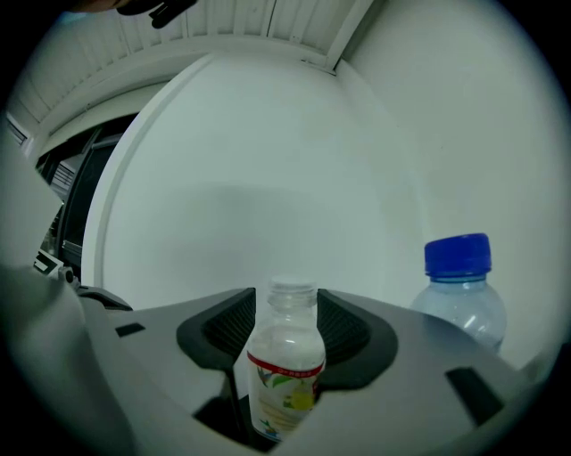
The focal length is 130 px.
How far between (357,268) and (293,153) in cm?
40.6

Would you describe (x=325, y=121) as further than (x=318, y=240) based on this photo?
Yes

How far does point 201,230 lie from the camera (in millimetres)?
290

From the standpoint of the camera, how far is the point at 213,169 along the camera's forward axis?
32.9 centimetres

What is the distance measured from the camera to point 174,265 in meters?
0.26

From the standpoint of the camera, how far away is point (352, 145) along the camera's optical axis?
48.2 cm

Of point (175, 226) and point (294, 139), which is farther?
point (294, 139)

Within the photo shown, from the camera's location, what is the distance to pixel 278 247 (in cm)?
32.6

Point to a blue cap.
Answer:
[459,256]

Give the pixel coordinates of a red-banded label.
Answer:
(286, 379)

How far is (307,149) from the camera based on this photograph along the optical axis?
1.372 ft

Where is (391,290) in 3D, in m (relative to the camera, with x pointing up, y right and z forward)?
(-0.214, 0.342, 0.344)

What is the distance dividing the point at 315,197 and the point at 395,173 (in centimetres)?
31.6

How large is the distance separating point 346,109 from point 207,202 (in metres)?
0.81

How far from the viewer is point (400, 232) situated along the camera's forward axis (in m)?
0.35

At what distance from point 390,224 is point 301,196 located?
0.32m

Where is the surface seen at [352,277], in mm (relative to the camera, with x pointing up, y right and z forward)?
(-152, 195, 351)

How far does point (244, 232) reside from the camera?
315 mm

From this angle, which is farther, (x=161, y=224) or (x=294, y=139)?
(x=294, y=139)
